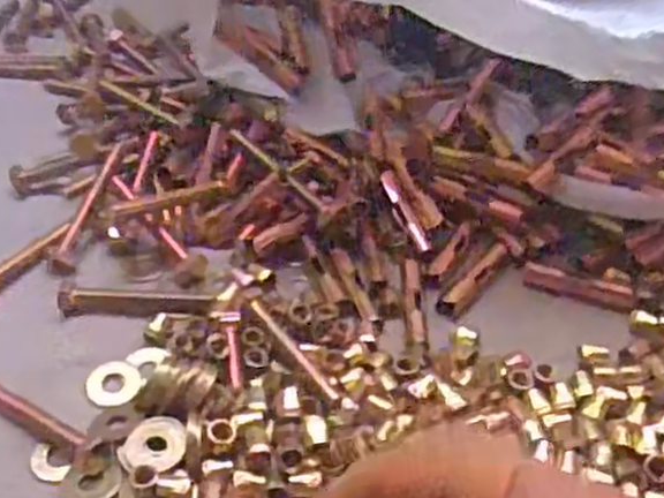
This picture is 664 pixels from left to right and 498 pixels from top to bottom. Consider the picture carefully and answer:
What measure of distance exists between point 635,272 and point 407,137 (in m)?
0.12

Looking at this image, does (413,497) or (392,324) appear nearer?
(413,497)

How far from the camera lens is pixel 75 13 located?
0.52 metres

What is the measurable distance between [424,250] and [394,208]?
0.03m

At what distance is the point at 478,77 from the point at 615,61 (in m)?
0.14

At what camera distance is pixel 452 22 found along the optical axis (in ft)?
1.09

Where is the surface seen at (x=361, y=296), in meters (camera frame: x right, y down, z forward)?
(0.012, 0.020, 0.363)

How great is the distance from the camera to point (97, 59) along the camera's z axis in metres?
0.48

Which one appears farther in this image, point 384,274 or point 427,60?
point 427,60

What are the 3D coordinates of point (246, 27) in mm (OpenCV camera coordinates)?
(-45, -115, 453)

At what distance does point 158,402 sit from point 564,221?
192 mm

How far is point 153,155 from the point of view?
412 mm

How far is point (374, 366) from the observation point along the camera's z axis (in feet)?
1.10

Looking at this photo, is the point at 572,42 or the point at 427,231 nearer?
the point at 572,42

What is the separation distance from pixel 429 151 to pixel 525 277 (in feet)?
0.27

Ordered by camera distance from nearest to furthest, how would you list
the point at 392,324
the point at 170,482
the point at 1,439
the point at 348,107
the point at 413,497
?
the point at 413,497, the point at 170,482, the point at 1,439, the point at 392,324, the point at 348,107

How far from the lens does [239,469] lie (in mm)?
300

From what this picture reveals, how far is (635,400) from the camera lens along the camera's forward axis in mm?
324

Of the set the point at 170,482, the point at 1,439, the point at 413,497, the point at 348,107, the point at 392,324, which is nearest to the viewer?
the point at 413,497

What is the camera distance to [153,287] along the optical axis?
377mm

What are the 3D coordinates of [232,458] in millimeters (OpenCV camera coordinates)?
(-34, 72, 302)

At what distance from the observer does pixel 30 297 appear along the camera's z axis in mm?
377

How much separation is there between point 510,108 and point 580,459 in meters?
0.19
